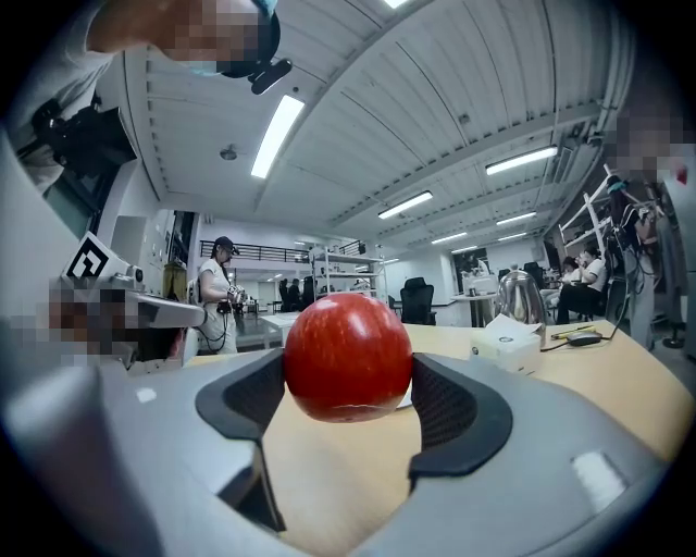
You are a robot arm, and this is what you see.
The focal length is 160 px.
Give the depth of the point at column 410, row 247 relative to the camera.
~5.14 m
How much more distant than the apple near column 348, row 354 is the point at column 339, row 234?
~4.36 m
Please estimate how far the point at column 474, row 146 lies from the apple near column 348, row 354.
~2.99 m
Is the point at column 429, row 304 nearer to the camera than the point at column 462, row 223, or the other way round?
the point at column 429, row 304
please estimate depth for the point at column 398, row 161
~2.18 m
